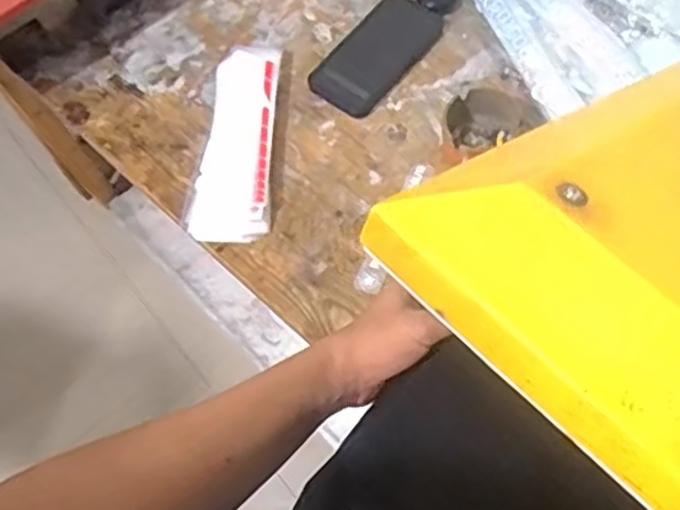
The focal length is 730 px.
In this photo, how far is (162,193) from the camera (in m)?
0.82

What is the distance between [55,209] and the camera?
1808 mm

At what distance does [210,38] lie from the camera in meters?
0.91

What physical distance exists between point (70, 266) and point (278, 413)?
146.5 cm

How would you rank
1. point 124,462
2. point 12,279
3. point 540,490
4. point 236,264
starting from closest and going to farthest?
point 124,462 < point 540,490 < point 236,264 < point 12,279

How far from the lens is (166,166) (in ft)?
2.72

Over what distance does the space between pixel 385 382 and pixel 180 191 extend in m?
0.37

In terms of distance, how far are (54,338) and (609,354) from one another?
174.2 centimetres

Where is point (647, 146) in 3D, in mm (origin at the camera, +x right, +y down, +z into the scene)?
(144, -51, 329)

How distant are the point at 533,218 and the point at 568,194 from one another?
0.02 meters

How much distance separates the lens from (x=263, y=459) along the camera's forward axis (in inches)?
18.57

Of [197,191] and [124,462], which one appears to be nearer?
[124,462]

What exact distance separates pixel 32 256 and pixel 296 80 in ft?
3.86

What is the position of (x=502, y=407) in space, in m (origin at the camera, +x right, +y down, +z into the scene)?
(0.144, 0.136, 0.632)

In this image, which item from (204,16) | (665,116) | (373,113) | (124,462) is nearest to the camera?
(665,116)

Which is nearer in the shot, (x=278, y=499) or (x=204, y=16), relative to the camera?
(x=278, y=499)

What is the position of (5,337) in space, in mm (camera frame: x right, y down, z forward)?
(-763, 193, 1794)

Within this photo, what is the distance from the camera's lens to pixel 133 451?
414 millimetres

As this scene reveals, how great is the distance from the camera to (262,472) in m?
0.48

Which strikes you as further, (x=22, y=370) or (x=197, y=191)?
(x=22, y=370)

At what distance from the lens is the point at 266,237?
0.76 metres

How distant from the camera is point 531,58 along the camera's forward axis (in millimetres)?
806

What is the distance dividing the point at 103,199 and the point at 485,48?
3.702 ft
